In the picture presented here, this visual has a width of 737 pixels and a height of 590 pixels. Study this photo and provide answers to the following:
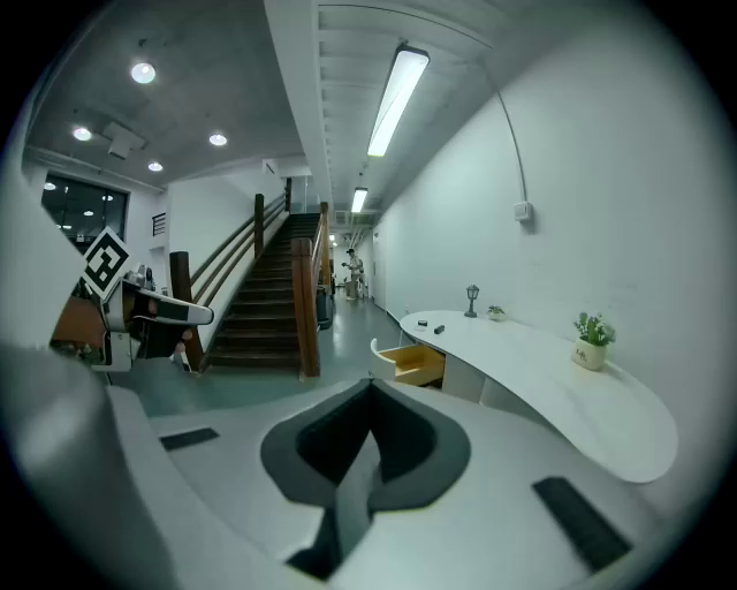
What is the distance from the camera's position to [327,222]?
134.82 inches

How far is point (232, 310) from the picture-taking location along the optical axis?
2127 mm

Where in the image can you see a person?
[355,270]

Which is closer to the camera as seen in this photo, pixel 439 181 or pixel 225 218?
pixel 439 181

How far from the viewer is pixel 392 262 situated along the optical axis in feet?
10.65

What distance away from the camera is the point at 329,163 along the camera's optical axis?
2.23 m

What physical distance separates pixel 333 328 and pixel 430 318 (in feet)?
7.43

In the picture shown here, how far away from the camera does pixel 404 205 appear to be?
2420mm

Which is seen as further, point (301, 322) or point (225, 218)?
point (225, 218)

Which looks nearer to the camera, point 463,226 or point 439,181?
point 463,226

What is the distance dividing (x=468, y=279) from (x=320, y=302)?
7.442 ft

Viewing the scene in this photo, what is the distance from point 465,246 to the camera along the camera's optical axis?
4.010 ft

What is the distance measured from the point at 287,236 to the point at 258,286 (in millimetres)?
1944

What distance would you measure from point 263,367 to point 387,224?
3242 millimetres

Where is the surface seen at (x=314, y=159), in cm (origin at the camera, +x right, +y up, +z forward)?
(-73.2, 168.0, 179.1)

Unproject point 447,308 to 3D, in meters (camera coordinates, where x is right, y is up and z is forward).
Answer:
(0.673, -0.127, 1.518)

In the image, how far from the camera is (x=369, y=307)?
4.49m

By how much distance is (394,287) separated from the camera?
3174 millimetres
